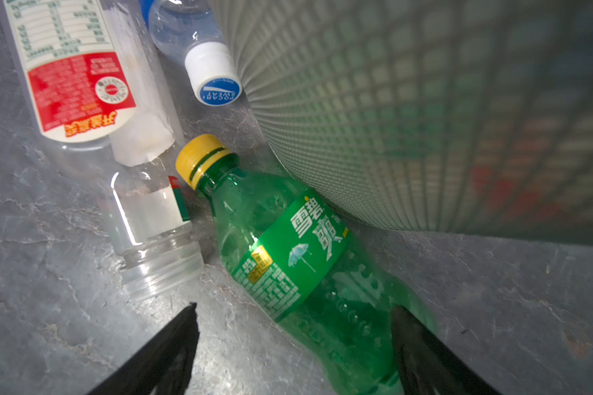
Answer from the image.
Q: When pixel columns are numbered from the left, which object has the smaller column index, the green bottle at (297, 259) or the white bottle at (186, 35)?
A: the white bottle
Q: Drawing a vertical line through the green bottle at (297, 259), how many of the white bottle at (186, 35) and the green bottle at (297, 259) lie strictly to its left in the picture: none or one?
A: one
